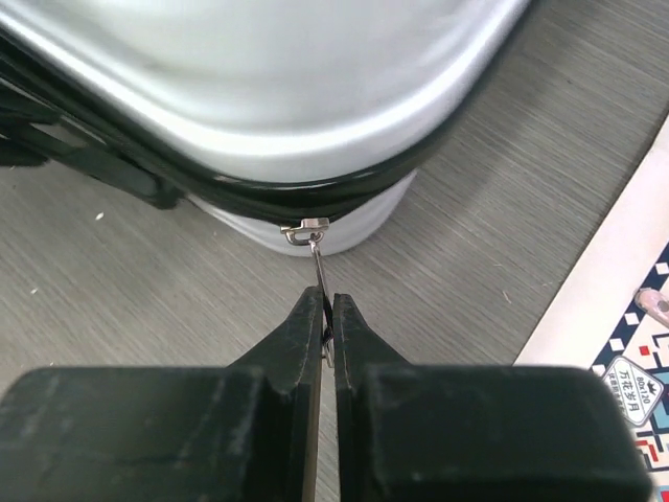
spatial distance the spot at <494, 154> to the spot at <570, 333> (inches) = 5
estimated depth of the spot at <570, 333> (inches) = 9
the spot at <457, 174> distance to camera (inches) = 10
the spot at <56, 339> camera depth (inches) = 10
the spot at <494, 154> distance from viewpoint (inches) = 10
